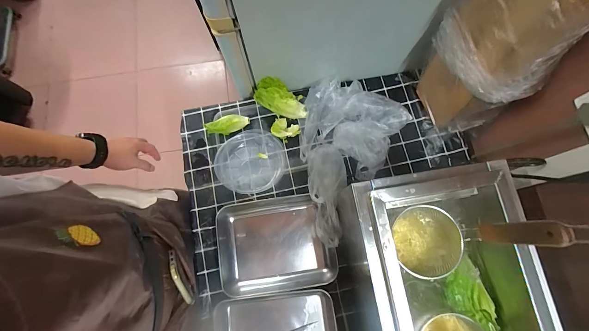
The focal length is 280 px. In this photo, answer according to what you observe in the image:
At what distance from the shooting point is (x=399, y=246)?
0.502 meters

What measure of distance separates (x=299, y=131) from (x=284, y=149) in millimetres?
58

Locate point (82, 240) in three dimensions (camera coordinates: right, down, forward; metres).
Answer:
(-0.217, 0.077, 0.290)

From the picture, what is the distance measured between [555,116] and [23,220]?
767 mm

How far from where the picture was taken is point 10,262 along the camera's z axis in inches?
7.92

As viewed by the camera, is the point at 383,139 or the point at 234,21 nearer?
the point at 234,21

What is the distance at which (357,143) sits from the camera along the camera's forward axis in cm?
61.7

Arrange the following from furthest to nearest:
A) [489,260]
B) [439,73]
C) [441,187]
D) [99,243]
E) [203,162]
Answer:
[203,162]
[439,73]
[489,260]
[441,187]
[99,243]

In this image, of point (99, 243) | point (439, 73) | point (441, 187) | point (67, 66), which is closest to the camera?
point (99, 243)

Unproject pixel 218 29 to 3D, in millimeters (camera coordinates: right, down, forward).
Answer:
(-136, -244, 509)

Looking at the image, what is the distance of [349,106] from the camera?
675 mm

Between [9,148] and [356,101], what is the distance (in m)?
0.629

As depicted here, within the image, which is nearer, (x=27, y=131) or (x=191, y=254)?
(x=27, y=131)

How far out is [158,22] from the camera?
1549 millimetres

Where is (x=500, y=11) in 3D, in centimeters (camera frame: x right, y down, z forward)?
(30.7, -22.9, 42.2)

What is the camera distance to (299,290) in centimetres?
60.0

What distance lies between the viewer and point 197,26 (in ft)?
4.921

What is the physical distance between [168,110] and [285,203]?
51.57 inches

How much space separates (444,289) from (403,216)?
0.445 feet

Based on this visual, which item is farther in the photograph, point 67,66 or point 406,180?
point 67,66

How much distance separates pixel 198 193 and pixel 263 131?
0.218 m

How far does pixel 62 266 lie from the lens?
23.4cm

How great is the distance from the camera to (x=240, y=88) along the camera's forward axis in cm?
71.2
